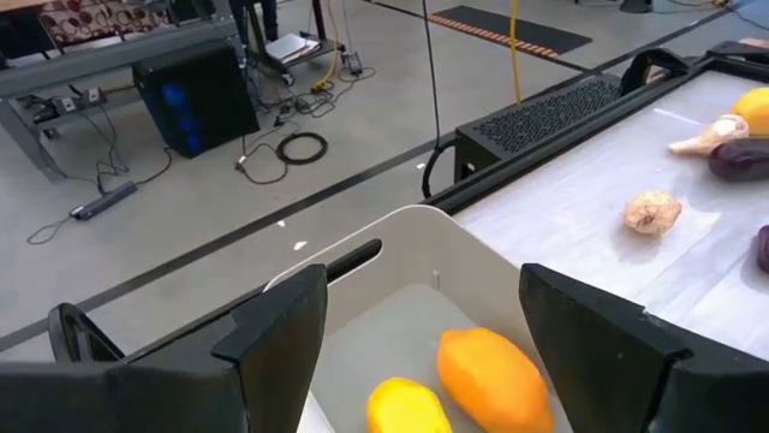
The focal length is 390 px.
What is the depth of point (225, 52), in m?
2.036
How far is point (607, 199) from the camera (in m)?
0.400
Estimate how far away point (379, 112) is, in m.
2.409
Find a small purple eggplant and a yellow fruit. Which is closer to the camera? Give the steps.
Small purple eggplant: pixel (738, 161), depth ≈ 38.1 cm
Yellow fruit: pixel (404, 410), depth ≈ 22.0 cm
Comparison: 22.0 < 38.1
Answer: yellow fruit
